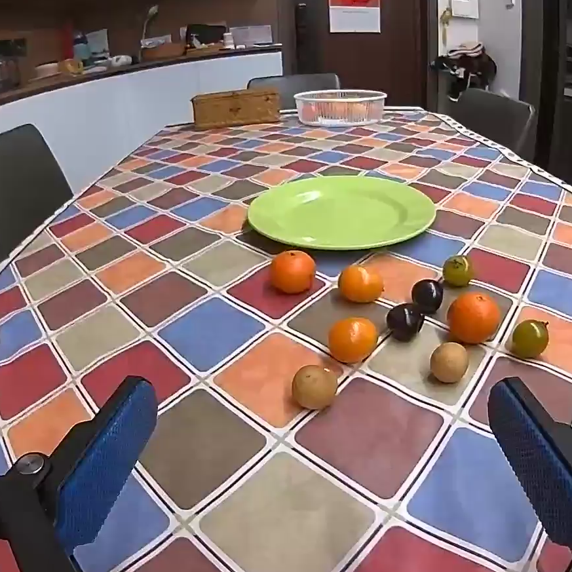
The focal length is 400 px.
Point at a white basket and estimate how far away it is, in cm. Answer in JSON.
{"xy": [328, 108], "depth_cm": 99.4}
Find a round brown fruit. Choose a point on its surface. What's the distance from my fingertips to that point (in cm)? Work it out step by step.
Where the fingertips would meet: at (322, 370), depth ≈ 13.1 cm
Round brown fruit: at (314, 386), depth ≈ 22.9 cm
Forward = object depth − fingertip depth = 22.9 − 13.1 = 9.8 cm
Right of the fingertips ≈ -0.5 cm
Down from the fingertips ≈ 3.6 cm
Straight-line distance = √(forward² + right² + down²) = √(9.8² + (-0.5)² + 3.6²) = 10.5 cm
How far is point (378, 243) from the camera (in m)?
0.383
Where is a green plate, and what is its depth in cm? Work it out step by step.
Location: (335, 211)
Opposite edges: (248, 212), (435, 212)
Size in pixels = 435 − 248 = 187 px
True size ≈ 21.6 cm
Depth = focal length × true size ÷ size in pixels = 400 × 21.6 ÷ 187 = 46.2 cm
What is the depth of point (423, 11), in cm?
216.2
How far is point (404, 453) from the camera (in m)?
0.207
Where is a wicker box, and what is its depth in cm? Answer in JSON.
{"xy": [248, 105], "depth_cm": 107.3}
